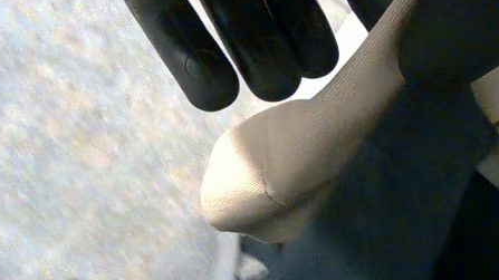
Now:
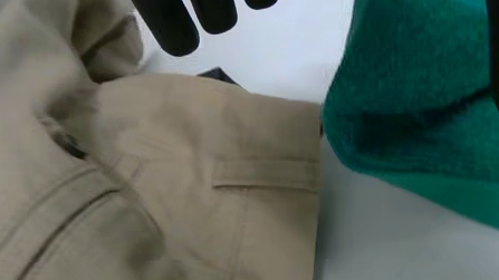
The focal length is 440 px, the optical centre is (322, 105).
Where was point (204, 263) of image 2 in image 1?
out of view
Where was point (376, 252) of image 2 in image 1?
out of view
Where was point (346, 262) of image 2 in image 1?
out of view
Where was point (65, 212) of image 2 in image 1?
out of view
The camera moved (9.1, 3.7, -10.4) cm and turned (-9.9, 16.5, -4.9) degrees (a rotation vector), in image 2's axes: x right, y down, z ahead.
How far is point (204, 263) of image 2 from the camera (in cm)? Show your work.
Match in image 1: out of view, so can't triangulate
Depth ≈ 18.8 cm
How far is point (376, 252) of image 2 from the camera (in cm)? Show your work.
Match in image 1: out of view, so can't triangulate
Depth ≈ 18.4 cm
